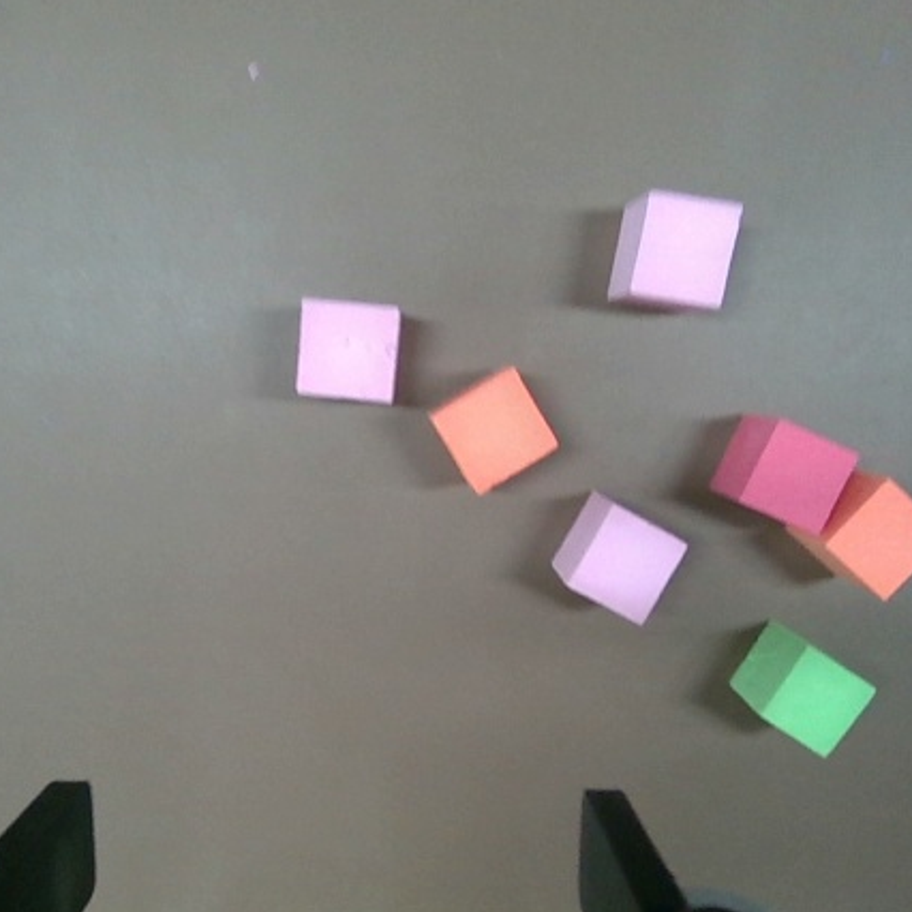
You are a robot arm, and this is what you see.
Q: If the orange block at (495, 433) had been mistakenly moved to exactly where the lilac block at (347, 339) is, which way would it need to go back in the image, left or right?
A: right
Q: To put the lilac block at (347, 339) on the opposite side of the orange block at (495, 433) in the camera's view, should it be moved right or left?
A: right
